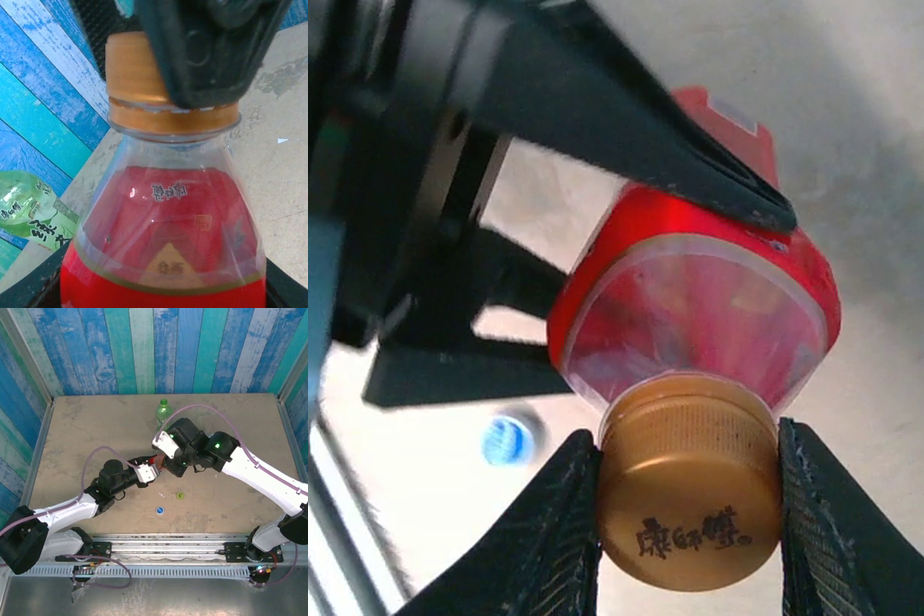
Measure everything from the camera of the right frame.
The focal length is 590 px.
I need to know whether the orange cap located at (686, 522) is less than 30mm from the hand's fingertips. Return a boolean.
true
